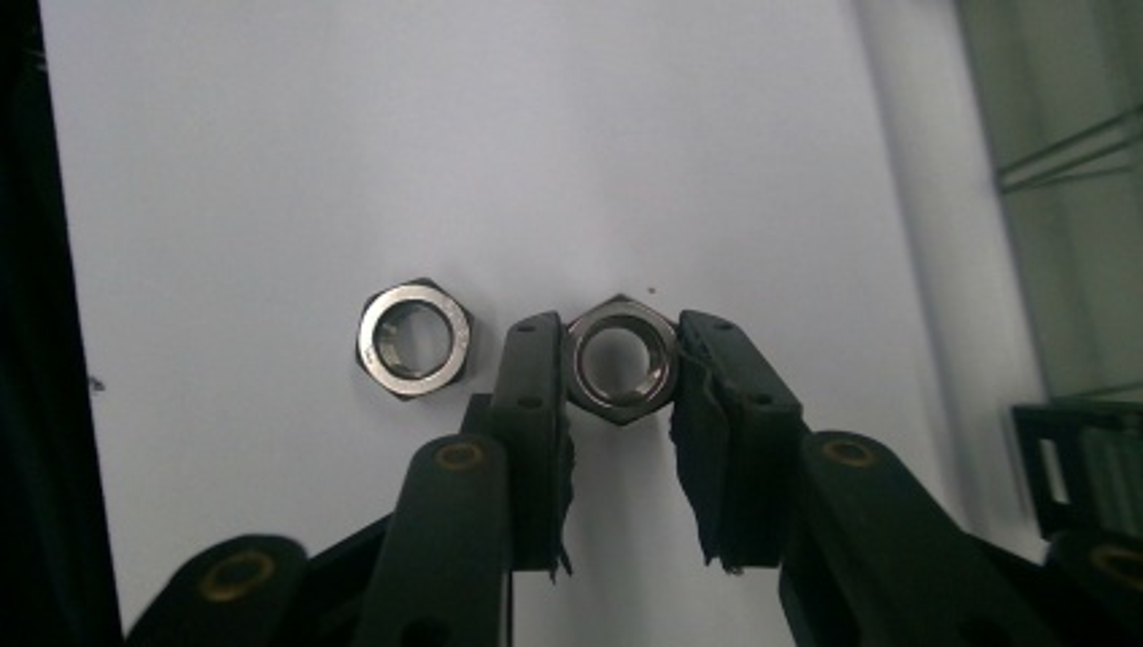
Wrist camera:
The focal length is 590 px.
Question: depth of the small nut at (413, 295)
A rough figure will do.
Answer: 11 cm, roughly.

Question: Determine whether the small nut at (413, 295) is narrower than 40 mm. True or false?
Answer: true

